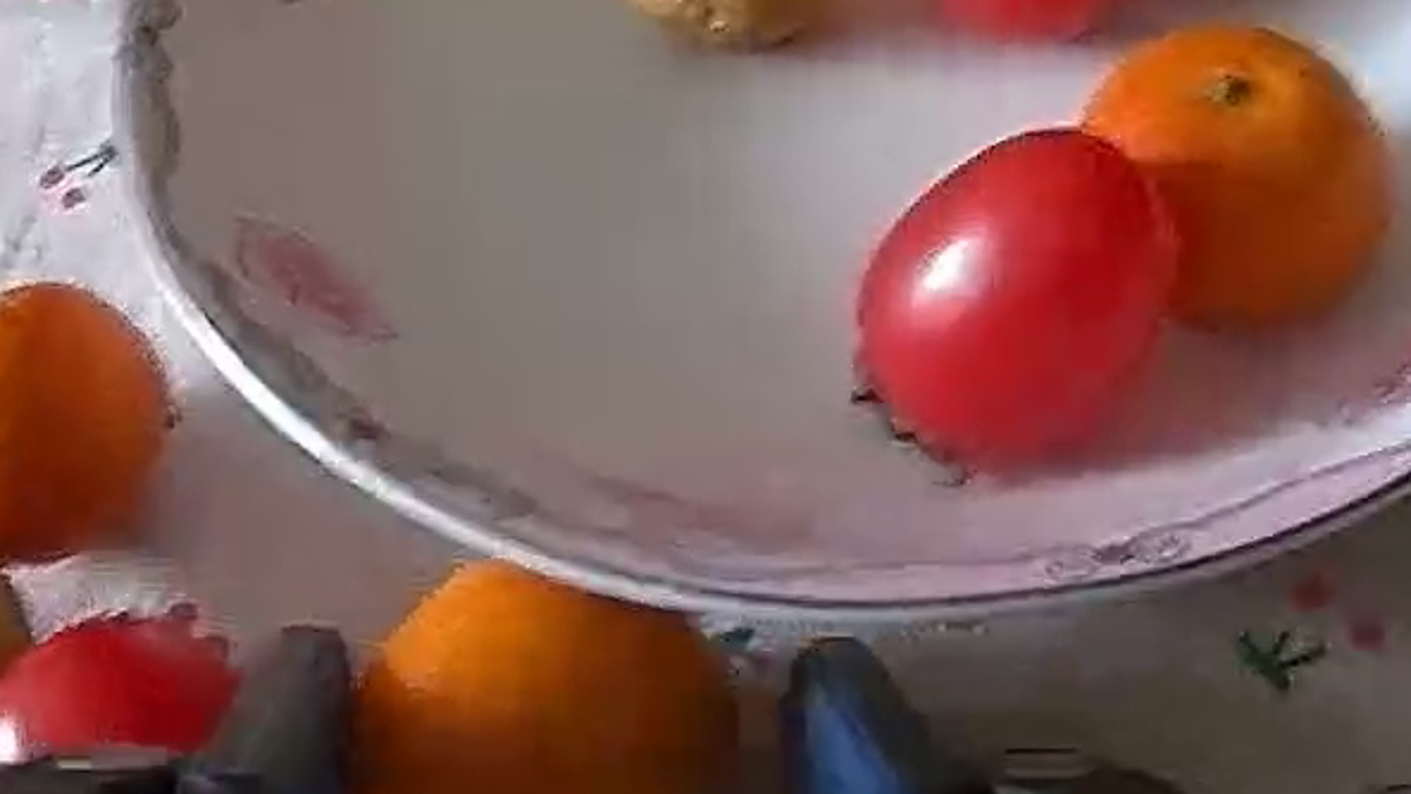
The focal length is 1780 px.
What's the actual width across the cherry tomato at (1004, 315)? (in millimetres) 33 millimeters
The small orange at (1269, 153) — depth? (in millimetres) 161 millimeters
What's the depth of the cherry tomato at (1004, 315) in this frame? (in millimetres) 156 millimeters
